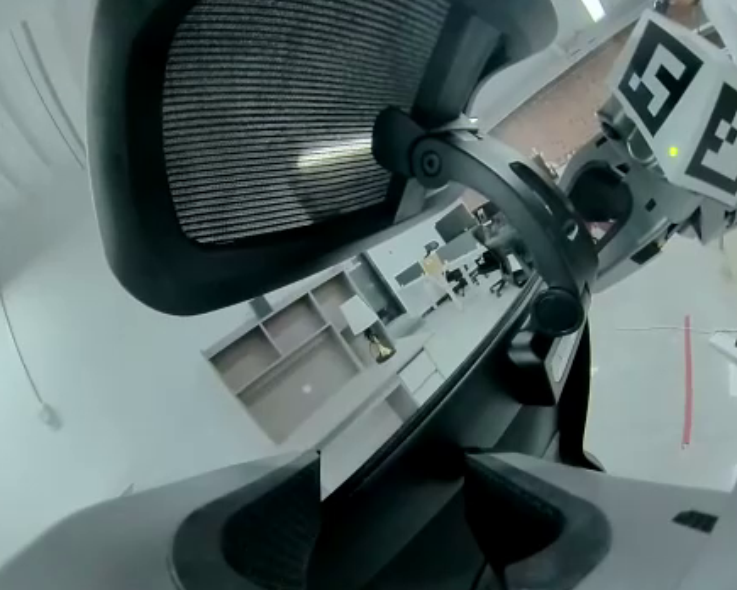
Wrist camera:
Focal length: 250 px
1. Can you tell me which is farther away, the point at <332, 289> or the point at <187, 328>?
The point at <332, 289> is the farther one.
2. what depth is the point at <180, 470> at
Estimated at 0.97m.
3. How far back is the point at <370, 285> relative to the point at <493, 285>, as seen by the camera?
By about 1.26m.
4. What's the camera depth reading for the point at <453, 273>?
4.24m from the camera.
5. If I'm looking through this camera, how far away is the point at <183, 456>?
1.00m from the camera.
